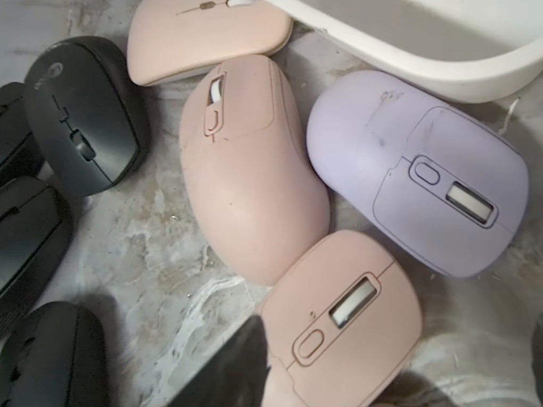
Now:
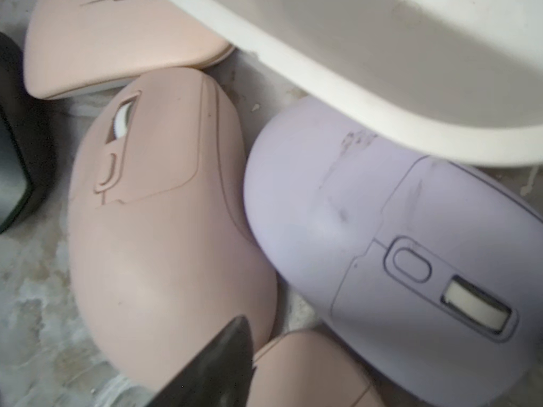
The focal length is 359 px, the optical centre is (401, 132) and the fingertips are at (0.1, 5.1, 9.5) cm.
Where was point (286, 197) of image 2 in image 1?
[339, 130]
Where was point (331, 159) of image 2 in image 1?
[373, 107]
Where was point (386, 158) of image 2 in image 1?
[410, 106]
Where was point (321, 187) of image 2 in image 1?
[366, 125]
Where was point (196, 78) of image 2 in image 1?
[265, 60]
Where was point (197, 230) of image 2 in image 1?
[275, 160]
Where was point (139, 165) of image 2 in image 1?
[234, 116]
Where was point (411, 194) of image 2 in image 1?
[426, 129]
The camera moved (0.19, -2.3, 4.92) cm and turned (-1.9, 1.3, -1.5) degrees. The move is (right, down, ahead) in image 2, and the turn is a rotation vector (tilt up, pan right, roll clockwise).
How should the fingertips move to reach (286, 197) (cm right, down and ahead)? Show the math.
Same point in image 1: (339, 130)
Lens distortion: small
With the camera's turn undone = (339, 130) rotated by (1.9, -1.3, 1.5) degrees = (331, 116)
Parallax in y = 116 − 197 = -81 px
Pixels from centre = 116 − 132 = -16 px
Depth = (focal length × move down − pixels from centre × move ahead) ÷ parallax = (359 × (-2.3) − (-16) × 4.92) ÷ (-81) = (-825.7 − (-78.72)) ÷ (-81) = -746.98 ÷ (-81) = 9.2 cm
Right of the camera = (x − centre x) × depth ÷ focal length = (286 − 401) × 9.2 ÷ 359 = -2.9 cm
Down from the camera = (y − centre y) × depth ÷ focal length = (197 − 132) × 9.2 ÷ 359 = 1.7 cm
From the fingertips = (right, down, depth) − fingertips = (-2.9, 1.7, 9.2) − (0.1, 5.1, 9.5) = (-3.0, -3.4, -0.3) cm
Would closing now pinch that exact spot? no
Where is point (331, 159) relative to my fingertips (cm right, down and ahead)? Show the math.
Same point in image 1: (373, 107)
Lens distortion: small
With the camera's turn undone = (373, 107) rotated by (1.9, -1.3, 1.5) degrees = (366, 94)
Parallax in y = 94 − 159 = -65 px
Pixels from centre = 94 − 132 = -38 px
Depth = (focal length × move down − pixels from centre × move ahead) ÷ parallax = (359 × (-2.3) − (-38) × 4.92) ÷ (-65) = (-825.7 − (-186.96)) ÷ (-65) = -638.74 ÷ (-65) = 9.8 cm
Right of the camera = (x − centre x) × depth ÷ focal length = (331 − 401) × 9.8 ÷ 359 = -1.9 cm
Down from the camera = (y − centre y) × depth ÷ focal length = (159 − 132) × 9.8 ÷ 359 = 0.7 cm
From the fingertips = (right, down, depth) − fingertips = (-1.9, 0.7, 9.8) − (0.1, 5.1, 9.5) = (-2.0, -4.4, 0.3) cm
Would closing now pinch that exact spot? no
